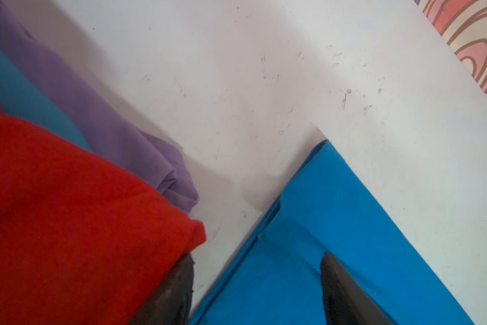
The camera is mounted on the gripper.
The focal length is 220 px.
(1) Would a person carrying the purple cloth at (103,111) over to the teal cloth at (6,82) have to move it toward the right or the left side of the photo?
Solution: Left
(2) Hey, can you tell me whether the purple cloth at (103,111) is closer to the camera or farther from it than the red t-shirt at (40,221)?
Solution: Farther
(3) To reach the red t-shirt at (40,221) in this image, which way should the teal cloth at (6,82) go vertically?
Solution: Down
